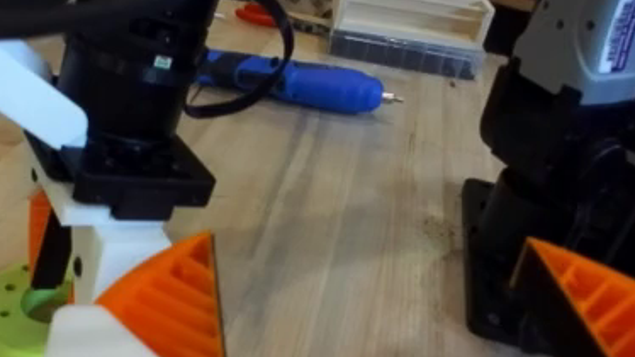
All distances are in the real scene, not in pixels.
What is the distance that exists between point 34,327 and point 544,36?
33.4 cm

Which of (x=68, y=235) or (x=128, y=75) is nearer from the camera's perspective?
(x=128, y=75)

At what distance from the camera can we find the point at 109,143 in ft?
0.83

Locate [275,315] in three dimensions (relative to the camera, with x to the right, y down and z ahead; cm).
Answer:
(-2.7, 9.0, 39.9)

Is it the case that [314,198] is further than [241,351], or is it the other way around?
[314,198]

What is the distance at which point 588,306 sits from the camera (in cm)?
14.6

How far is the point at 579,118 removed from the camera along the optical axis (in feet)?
1.25

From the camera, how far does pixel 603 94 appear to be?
37.6 cm

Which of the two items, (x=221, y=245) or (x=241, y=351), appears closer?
(x=241, y=351)

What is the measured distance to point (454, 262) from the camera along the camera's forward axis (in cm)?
49.1

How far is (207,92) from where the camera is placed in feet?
2.22

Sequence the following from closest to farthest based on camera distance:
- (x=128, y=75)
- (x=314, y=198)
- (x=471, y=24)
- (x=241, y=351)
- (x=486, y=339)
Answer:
(x=128, y=75), (x=241, y=351), (x=486, y=339), (x=314, y=198), (x=471, y=24)

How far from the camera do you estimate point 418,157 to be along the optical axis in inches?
24.93

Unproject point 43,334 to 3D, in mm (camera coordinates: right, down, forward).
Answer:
(-150, 85, 318)

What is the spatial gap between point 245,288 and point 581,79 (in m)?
0.23

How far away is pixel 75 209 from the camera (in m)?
0.24

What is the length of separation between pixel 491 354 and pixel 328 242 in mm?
141

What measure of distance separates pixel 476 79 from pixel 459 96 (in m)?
0.07

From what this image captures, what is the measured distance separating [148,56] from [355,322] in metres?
0.24

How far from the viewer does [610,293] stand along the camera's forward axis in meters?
0.15

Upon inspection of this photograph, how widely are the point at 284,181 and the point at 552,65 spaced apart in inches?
9.35

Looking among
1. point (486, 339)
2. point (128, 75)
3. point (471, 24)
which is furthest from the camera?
point (471, 24)

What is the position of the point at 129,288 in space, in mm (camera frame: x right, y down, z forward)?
(-43, 25, 137)
